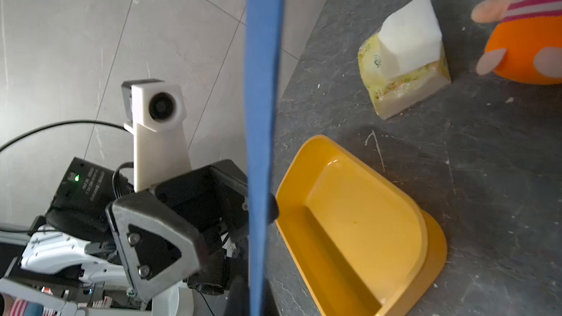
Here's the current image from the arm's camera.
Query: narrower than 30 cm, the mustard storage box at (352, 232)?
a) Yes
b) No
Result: a
